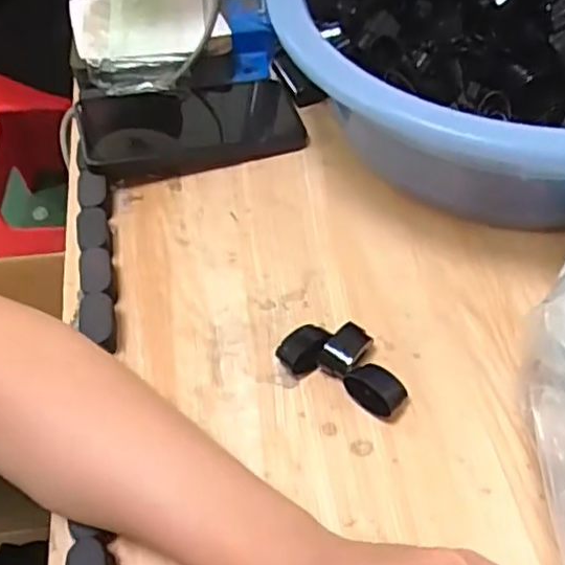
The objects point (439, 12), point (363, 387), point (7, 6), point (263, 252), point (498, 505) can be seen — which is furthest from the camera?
point (7, 6)

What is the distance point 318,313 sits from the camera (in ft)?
1.322

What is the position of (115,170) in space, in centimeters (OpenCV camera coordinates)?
(-11.8, -7.8, 47.0)

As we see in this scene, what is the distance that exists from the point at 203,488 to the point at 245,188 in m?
0.267

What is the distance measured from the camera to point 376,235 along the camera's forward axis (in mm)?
444

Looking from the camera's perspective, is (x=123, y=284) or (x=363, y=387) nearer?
(x=363, y=387)

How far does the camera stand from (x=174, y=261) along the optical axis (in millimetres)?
434

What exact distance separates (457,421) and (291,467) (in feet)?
0.320

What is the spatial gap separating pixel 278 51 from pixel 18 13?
0.461 metres

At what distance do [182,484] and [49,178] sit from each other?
132.7 centimetres

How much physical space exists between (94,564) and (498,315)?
0.893 feet

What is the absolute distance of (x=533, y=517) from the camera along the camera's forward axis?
12.30 inches

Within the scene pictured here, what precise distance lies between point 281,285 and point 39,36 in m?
0.620

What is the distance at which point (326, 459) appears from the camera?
337mm

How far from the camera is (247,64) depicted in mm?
565

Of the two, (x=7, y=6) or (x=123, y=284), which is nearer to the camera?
(x=123, y=284)

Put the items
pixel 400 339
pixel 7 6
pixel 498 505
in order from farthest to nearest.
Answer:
pixel 7 6 > pixel 400 339 > pixel 498 505

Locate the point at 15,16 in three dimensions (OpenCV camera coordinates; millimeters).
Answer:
(-334, -330, 858)

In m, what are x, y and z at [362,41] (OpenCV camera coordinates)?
(0.053, -0.156, 0.438)

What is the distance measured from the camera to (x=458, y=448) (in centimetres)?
33.9

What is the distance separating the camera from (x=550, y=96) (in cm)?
43.7

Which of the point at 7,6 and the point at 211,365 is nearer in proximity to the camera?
the point at 211,365

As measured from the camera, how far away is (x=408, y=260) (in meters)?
0.429
